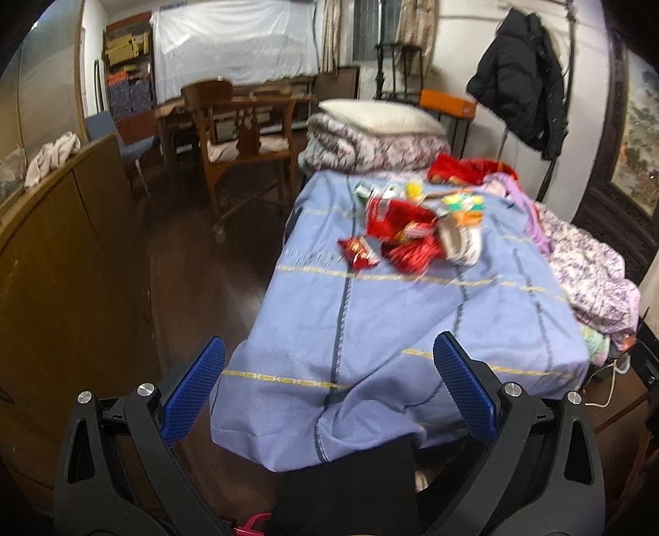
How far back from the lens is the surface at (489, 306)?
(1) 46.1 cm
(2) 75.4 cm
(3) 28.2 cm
(3)
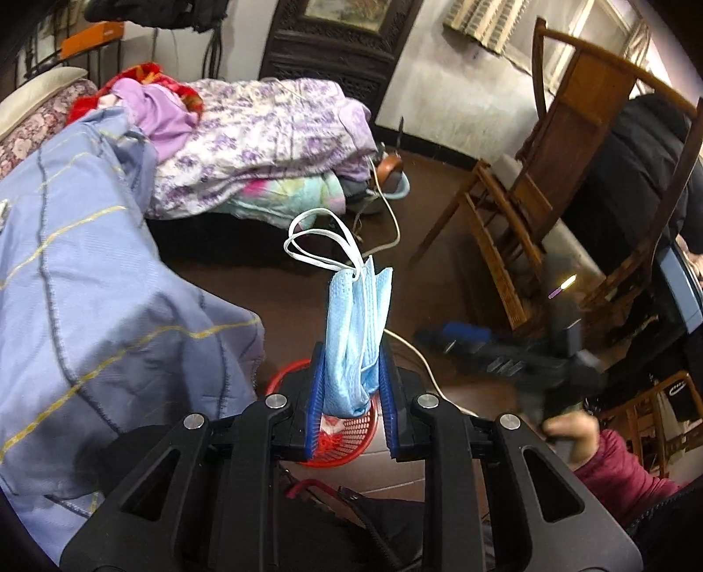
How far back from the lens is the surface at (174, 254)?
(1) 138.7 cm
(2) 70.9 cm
(2)
